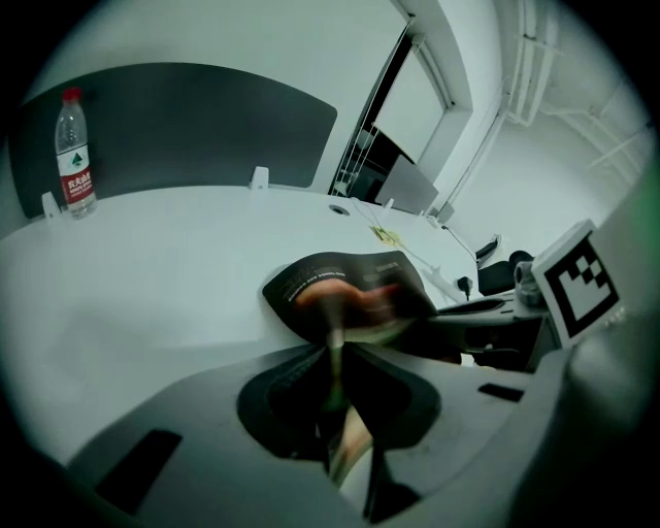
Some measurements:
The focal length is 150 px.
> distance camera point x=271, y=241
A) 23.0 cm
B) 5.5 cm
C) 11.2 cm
A
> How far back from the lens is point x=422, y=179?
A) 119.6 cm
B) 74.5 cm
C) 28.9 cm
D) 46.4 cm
B
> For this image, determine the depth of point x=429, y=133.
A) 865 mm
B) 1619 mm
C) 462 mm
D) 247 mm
A
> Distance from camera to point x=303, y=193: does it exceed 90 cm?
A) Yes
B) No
B
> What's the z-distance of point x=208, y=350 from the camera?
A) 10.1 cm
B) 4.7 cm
A
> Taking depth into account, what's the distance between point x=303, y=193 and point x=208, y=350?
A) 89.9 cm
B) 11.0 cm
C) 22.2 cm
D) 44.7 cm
D
